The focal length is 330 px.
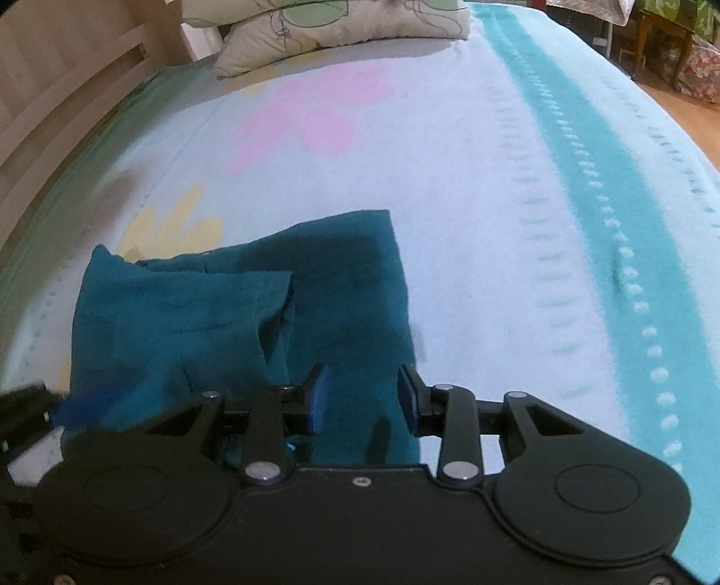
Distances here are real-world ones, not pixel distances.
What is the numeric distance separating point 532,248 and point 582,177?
11.3 cm

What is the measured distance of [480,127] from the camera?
33.1 cm

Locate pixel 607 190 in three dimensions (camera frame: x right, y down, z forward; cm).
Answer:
(24.3, -10.9, 26.1)

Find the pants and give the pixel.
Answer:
[180, 324]

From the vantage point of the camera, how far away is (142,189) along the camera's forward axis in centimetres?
44.9

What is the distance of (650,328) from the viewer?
0.200 meters

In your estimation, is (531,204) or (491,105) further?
(491,105)

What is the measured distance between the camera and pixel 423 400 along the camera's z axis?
100mm

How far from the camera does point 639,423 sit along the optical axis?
174 mm

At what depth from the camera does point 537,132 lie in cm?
31.1

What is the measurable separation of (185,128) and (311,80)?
0.831 feet

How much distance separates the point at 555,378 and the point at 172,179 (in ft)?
1.778

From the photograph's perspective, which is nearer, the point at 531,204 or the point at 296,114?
the point at 531,204

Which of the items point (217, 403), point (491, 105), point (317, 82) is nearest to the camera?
point (217, 403)

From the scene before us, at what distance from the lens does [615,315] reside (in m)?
0.214

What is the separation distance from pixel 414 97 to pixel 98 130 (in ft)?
2.944

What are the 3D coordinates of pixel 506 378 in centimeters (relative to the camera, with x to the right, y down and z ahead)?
(10.0, 5.6, 21.9)

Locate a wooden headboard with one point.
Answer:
[54, 90]

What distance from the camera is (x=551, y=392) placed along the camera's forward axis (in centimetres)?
20.6
